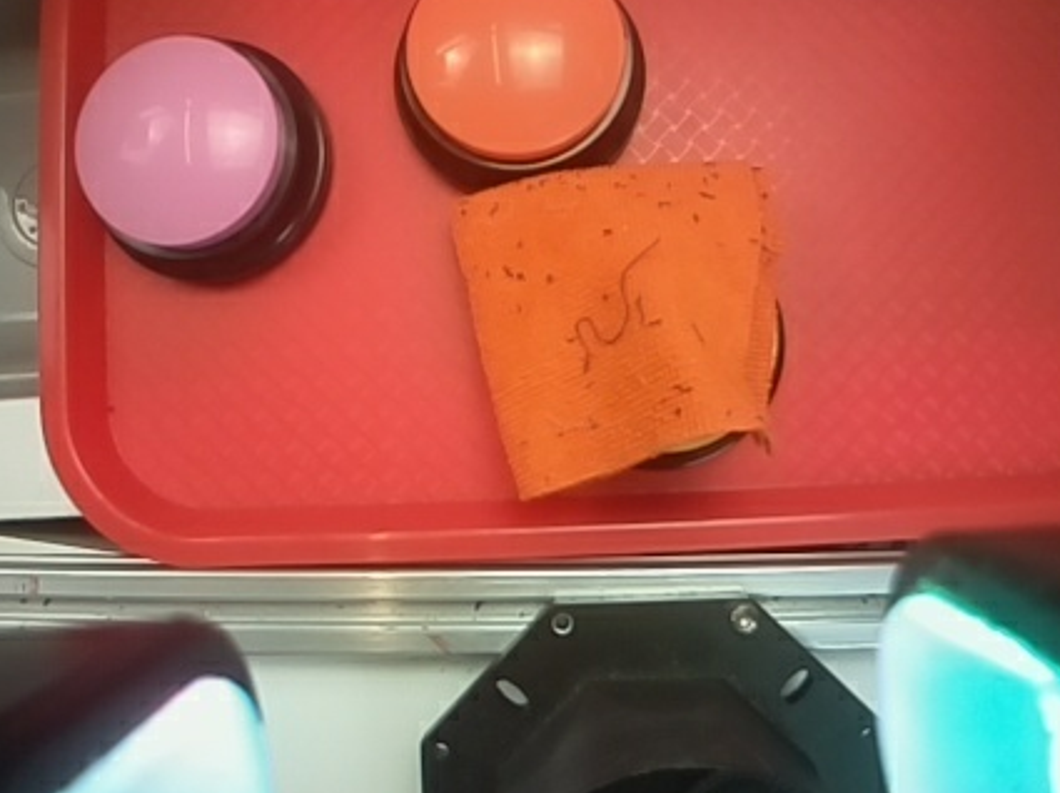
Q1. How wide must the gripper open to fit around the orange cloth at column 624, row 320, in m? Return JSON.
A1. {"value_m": 0.095}

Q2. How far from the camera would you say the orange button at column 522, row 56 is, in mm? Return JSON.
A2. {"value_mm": 262}

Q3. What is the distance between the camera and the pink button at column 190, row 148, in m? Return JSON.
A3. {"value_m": 0.265}

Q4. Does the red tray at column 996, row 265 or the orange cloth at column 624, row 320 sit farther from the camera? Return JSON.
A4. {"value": "red tray"}

